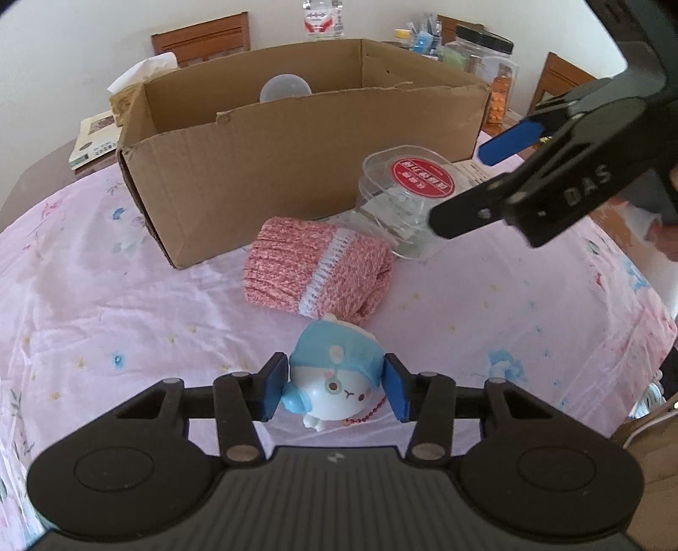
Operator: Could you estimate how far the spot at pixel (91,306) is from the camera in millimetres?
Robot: 196
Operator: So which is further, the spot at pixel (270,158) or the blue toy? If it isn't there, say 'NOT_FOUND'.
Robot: spot at pixel (270,158)
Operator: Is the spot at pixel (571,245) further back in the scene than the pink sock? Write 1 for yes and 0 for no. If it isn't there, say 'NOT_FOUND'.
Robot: 1
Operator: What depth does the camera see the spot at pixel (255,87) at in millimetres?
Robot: 321
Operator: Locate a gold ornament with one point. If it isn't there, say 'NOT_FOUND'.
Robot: NOT_FOUND
